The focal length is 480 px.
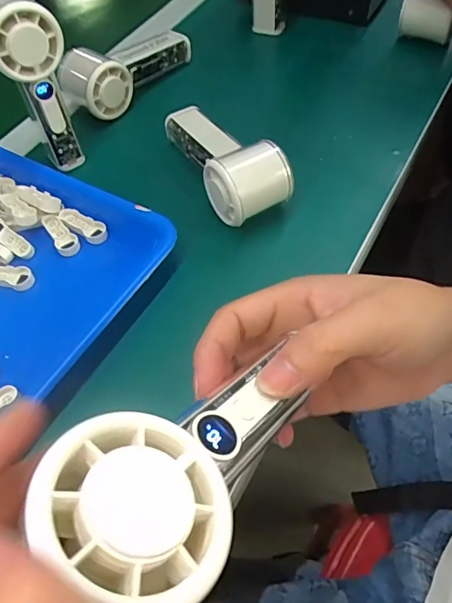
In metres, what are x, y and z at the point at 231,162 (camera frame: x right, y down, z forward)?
(0.005, -0.111, 0.382)

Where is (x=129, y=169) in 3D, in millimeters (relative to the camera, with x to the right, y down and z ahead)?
(-96, -133, 481)

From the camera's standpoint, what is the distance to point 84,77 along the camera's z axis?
19.73 inches

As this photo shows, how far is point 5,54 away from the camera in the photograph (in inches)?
14.35

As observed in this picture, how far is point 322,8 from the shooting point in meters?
0.583

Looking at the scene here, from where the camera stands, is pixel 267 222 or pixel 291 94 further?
pixel 291 94

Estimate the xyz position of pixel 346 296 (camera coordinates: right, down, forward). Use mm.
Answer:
(56, -2, 222)

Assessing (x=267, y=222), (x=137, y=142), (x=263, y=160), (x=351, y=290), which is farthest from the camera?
(x=137, y=142)

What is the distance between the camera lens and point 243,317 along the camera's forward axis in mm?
225

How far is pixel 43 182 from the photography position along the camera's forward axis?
44.1 cm

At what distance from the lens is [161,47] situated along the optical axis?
0.530 meters

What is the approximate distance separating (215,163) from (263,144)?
0.044 metres

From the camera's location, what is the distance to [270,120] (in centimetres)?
51.3

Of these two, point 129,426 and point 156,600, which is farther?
point 129,426

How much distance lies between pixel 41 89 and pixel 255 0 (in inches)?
12.26

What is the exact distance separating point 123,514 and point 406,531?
0.434m

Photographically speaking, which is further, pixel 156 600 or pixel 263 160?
pixel 263 160

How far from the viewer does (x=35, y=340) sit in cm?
36.7

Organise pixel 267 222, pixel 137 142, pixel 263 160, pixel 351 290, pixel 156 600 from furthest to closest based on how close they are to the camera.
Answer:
pixel 137 142, pixel 267 222, pixel 263 160, pixel 351 290, pixel 156 600

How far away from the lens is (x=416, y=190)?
0.752m

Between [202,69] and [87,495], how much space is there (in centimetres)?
54.0

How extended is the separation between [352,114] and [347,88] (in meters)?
0.047
